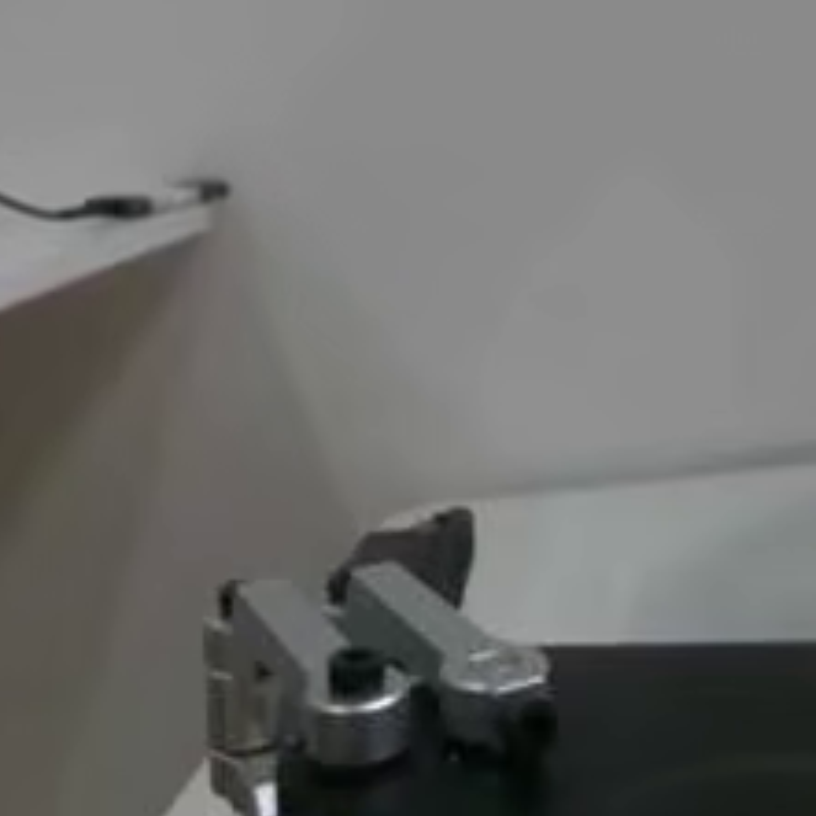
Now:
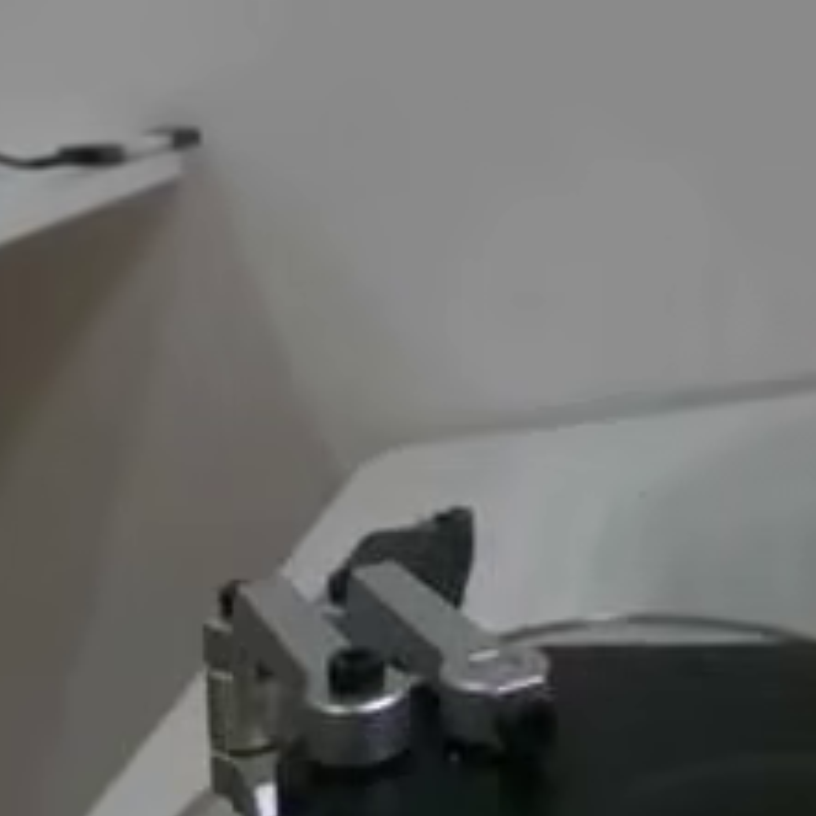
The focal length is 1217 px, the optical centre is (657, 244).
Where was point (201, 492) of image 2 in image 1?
[217, 549]
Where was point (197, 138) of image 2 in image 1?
[225, 191]
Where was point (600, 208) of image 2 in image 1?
[631, 268]
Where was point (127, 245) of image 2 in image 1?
[150, 299]
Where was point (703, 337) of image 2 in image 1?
[733, 402]
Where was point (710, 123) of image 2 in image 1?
[745, 185]
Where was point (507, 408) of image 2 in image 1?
[532, 469]
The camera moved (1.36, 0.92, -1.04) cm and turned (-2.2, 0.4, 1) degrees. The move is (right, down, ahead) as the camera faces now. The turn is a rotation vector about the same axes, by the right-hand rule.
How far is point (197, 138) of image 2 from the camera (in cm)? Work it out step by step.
In image 1: (225, 191)
Lens distortion: small
Without the rotation = (225, 191) rotated by (2.2, -0.4, -1) degrees = (213, 152)
Shift in x = 213 - 197 = 16 px
Pixels from centre = 213 - 657 = -444 px
Depth = (focal length × move right - pixels from centre × move ahead) / shift = (1217 × 1.36 - (-444) × (-1.04)) / 16 = (1655.12 - 461.76) / 16 = 1193.36 / 16 = 74.6 cm
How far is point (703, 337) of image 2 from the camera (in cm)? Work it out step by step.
In image 1: (733, 402)
Lens distortion: small
Without the rotation = (733, 402) rotated by (2.2, -0.4, -1) degrees = (726, 353)
Shift in x = 726 - 703 = 23 px
Pixels from centre = 726 - 657 = 69 px
Depth = (focal length × move right - pixels from centre × move ahead) / shift = (1217 × 1.36 - 69 × (-1.04)) / 23 = (1655.12 - (-71.76)) / 23 = 1726.88 / 23 = 75.1 cm
